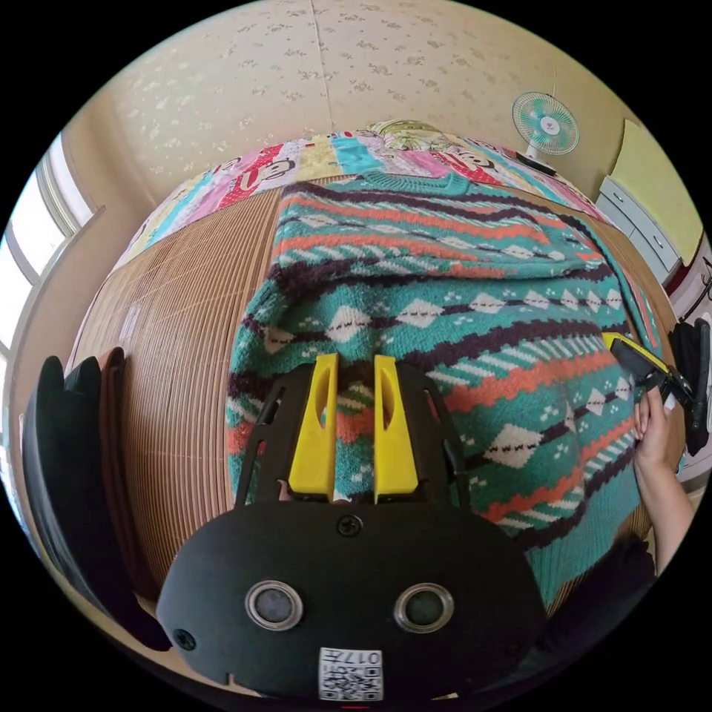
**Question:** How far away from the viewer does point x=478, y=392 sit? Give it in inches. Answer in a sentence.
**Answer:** Point x=478, y=392 appears at a camera distance of 6.7 inches.

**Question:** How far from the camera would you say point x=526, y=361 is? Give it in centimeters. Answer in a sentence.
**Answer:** The estimated depth of point x=526, y=361 from the camera is 16.8 centimeters.

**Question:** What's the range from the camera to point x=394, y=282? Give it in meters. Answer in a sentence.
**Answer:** The depth of point x=394, y=282 is 0.225 meters.

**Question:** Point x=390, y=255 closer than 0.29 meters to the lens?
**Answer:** Yes

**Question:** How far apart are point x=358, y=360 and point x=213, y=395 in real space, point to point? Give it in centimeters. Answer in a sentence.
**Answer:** A straight line from point x=358, y=360 to point x=213, y=395 would be 17.3 centimeters long.

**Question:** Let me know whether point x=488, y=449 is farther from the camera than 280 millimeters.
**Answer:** No

